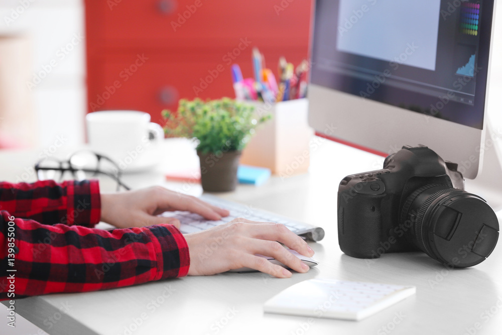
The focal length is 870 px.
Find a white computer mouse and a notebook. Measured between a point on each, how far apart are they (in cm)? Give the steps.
White computer mouse: pixel (276, 262), depth: about 94.8 cm
Notebook: pixel (336, 298), depth: about 86.0 cm
Gap in the image plane: about 6.2 cm
Depth gap = 94.8 - 86.0 = 8.8 cm
Total distance = sqrt(gap in the image plane^2 + depth gap^2) = sqrt(6.2^2 + 8.8^2) = 10.8 cm
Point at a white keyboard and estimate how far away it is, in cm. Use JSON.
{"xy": [242, 212], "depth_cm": 112.0}
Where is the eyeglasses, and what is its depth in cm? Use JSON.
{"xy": [81, 168], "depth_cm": 134.1}
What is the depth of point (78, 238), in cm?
92.3
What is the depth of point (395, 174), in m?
0.97
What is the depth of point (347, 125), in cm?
124.2
